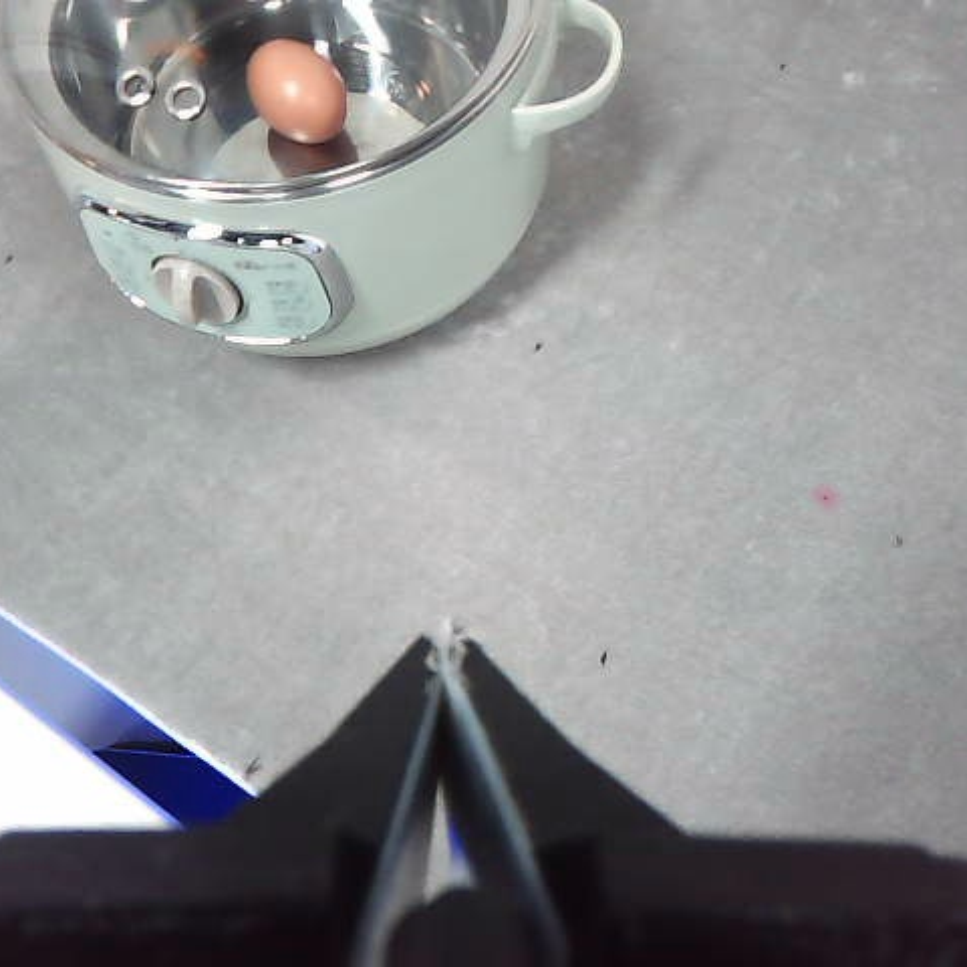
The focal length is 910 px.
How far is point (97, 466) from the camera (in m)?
0.455
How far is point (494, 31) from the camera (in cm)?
41.2
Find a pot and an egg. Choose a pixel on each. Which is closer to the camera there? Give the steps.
Pot: at (268, 242), depth ≈ 36.5 cm
Egg: at (297, 85), depth ≈ 42.6 cm
Comparison: 36.5 < 42.6
Closer: pot
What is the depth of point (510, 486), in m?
0.442
